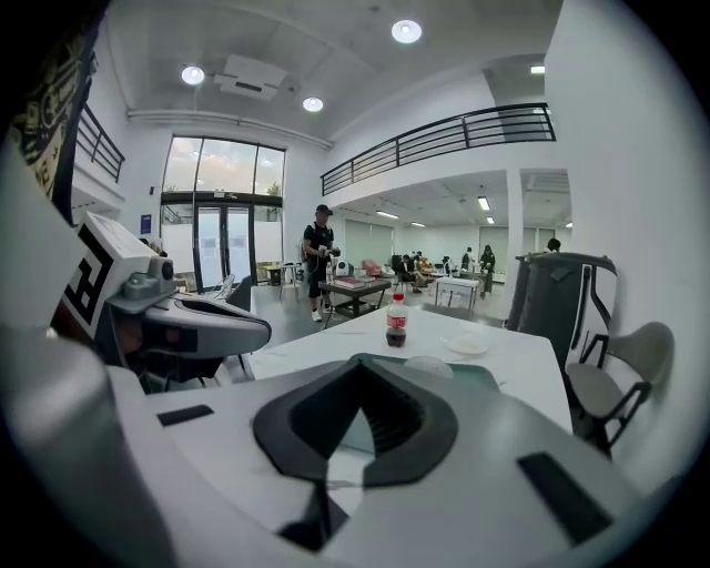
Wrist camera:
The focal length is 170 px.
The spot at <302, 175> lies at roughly 5.05 meters from the camera.
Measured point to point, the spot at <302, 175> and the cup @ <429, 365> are 6.45 meters apart.
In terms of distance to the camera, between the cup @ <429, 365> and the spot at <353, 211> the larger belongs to the spot at <353, 211>.
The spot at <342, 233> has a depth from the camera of 6.44 meters.
